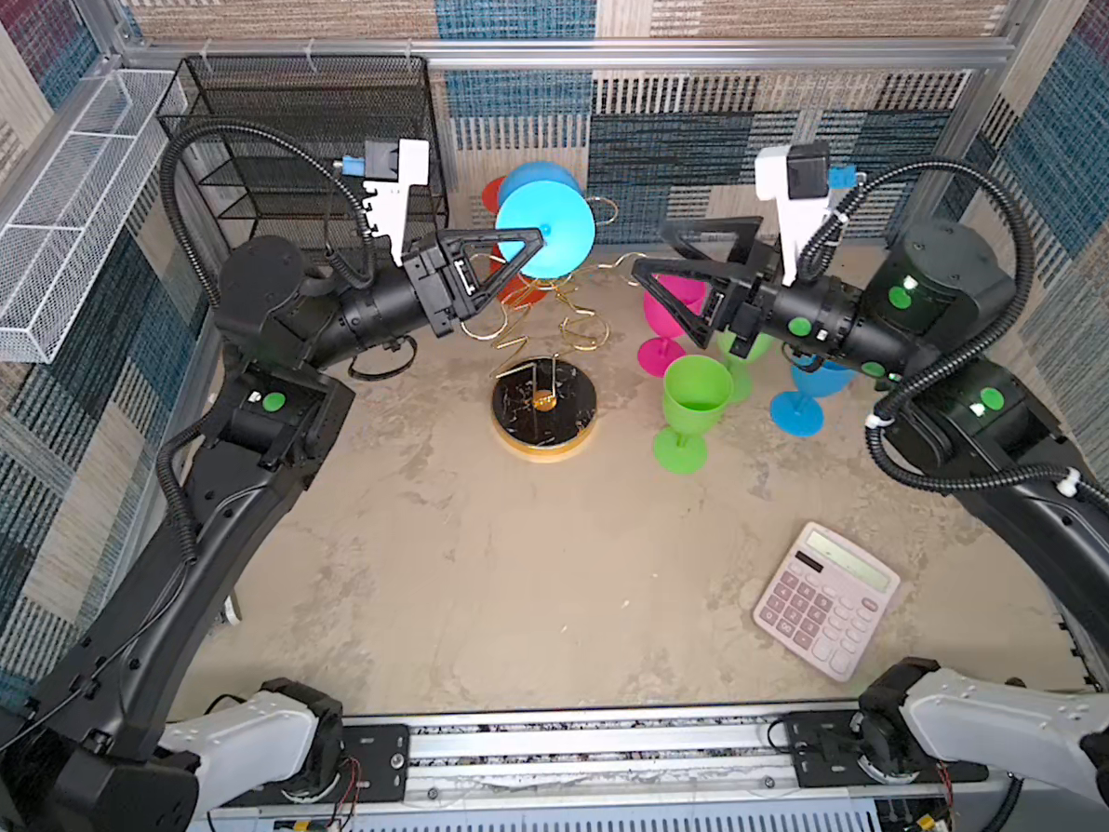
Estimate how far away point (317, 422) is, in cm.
49.4
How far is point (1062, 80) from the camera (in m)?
0.882
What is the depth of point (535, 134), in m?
1.096
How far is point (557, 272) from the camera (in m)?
0.548
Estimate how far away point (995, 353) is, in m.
1.032
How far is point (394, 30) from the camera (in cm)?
95.2
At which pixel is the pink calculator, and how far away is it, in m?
(823, 579), 0.845 m
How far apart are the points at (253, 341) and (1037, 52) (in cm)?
102.8
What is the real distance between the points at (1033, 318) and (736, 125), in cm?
48.9
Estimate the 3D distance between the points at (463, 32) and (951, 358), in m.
0.753
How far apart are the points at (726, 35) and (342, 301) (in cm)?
71.0
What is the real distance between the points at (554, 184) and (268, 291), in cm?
21.7
